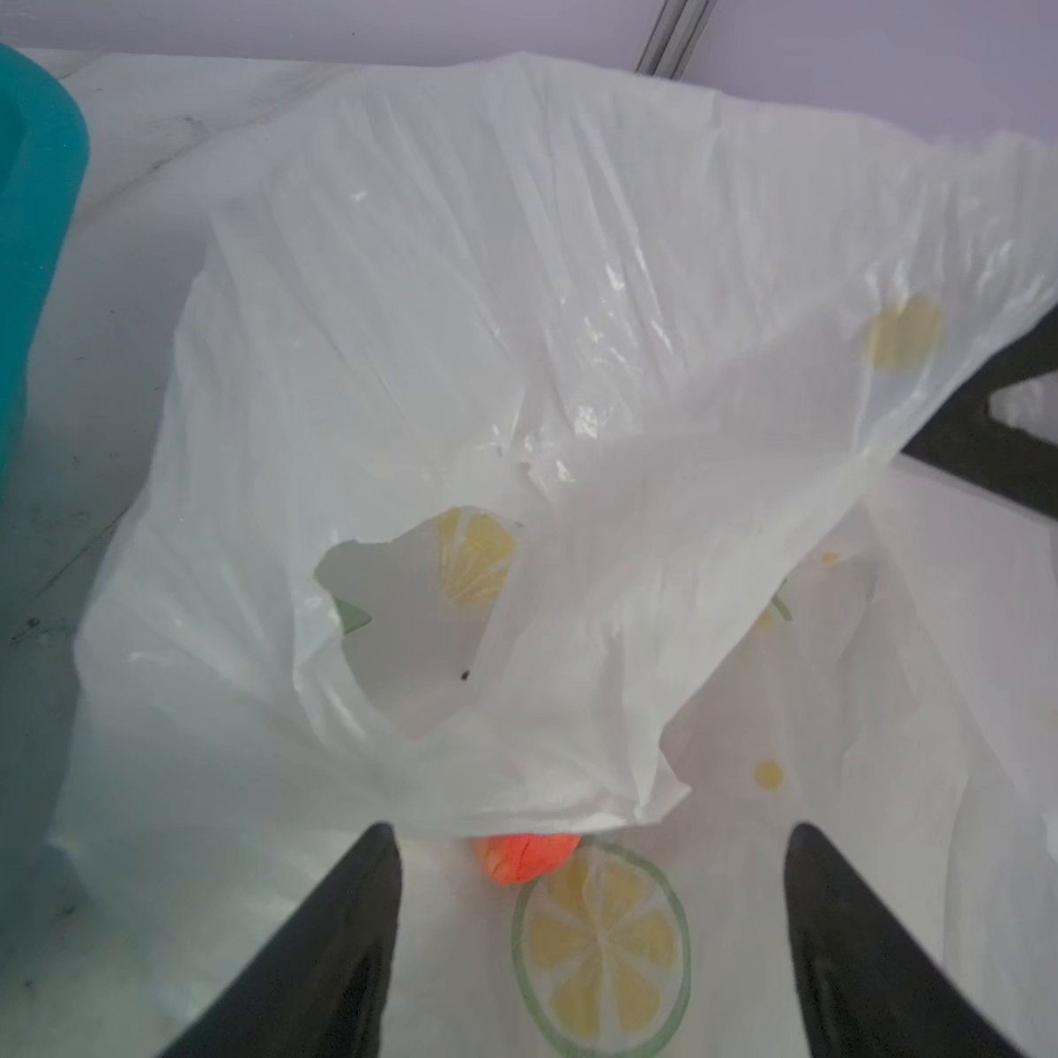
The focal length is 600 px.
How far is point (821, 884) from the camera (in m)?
0.081
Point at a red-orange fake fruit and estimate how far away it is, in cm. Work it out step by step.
Pixel: (525, 856)
Edges: (479, 863), (570, 855)
Span in pixels = √((570 - 479)² + (863 - 855)²) = 91 px
Real span ≈ 3.4 cm
Depth = focal length × real span / span in pixels = 600 × 3.4 / 91 = 22.4 cm
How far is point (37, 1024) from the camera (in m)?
0.158
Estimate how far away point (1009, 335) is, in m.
0.094
